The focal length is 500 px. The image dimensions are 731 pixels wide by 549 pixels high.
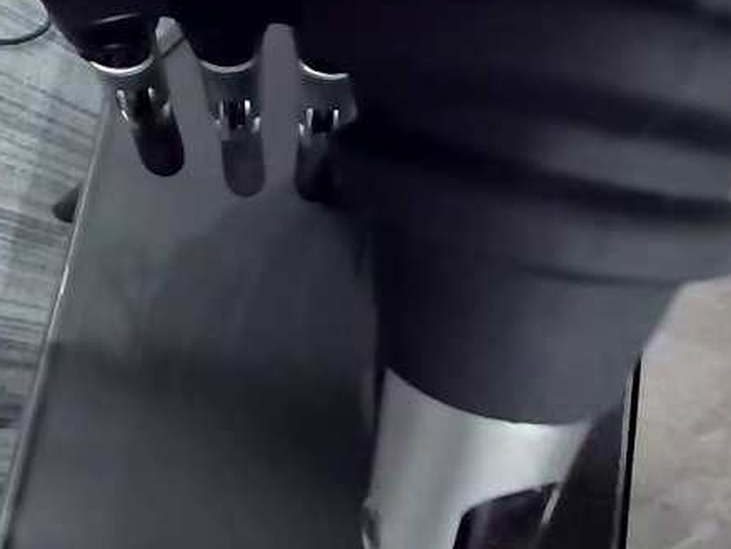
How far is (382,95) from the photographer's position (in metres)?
0.059

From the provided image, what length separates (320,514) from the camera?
155mm

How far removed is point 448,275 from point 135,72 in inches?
3.98

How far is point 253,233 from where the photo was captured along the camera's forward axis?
21.1 cm

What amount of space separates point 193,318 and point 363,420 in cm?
11.0

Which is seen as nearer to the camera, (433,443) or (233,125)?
(433,443)

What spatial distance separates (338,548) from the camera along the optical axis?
147 millimetres

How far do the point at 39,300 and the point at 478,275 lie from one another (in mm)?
610

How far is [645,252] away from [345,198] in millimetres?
36

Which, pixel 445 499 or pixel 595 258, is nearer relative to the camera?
pixel 595 258

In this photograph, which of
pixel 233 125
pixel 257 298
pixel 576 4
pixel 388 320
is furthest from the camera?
pixel 257 298

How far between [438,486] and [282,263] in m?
0.129

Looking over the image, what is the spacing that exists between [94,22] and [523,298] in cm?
8.9

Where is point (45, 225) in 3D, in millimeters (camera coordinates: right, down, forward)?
(-357, -55, 544)

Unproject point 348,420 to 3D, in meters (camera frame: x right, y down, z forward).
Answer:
(-0.005, 0.045, 0.159)

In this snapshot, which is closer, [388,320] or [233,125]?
[388,320]

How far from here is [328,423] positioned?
6.46 inches

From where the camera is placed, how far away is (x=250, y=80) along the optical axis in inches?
5.31

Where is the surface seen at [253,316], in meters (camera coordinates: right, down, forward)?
(-0.045, 0.017, 0.200)

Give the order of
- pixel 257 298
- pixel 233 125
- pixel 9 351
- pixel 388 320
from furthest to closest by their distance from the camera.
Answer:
pixel 9 351
pixel 257 298
pixel 233 125
pixel 388 320

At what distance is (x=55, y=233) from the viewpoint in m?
0.550

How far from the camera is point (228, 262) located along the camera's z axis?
0.220 meters

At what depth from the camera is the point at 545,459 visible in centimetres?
7.6
